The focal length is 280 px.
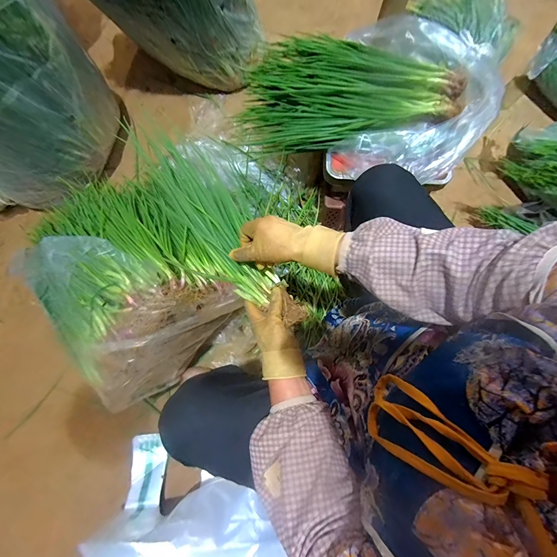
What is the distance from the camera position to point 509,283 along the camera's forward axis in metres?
0.249

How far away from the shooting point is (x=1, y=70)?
23.22 inches

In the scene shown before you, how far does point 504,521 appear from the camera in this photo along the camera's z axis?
0.168 metres

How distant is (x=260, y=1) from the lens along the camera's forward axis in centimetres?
113.0

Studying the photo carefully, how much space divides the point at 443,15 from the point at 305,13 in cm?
55.1

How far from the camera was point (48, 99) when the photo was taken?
2.194 feet

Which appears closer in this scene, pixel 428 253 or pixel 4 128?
pixel 428 253

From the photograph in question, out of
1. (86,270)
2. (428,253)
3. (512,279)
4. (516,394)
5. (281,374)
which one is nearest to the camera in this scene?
(516,394)

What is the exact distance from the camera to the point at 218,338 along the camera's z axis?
75.8cm

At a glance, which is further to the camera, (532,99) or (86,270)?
(532,99)

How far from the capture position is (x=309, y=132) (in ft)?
2.177

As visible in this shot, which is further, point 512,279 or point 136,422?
point 136,422

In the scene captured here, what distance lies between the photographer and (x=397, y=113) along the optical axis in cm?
61.9

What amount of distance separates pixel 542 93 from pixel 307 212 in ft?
3.028

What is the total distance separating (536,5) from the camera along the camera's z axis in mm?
1137

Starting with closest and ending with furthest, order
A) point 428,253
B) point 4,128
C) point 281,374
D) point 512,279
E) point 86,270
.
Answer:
1. point 512,279
2. point 428,253
3. point 281,374
4. point 86,270
5. point 4,128

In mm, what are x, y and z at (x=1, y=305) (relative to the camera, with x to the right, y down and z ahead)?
(-821, 80, 829)

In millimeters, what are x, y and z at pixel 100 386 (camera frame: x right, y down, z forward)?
(-354, 215, 556)

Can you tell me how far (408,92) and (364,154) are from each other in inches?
6.91

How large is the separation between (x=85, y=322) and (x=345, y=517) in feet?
1.769

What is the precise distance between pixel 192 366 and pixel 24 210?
74.7 centimetres

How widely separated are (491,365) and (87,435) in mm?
921

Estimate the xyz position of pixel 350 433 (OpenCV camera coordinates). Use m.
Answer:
(0.093, 0.201, 0.363)
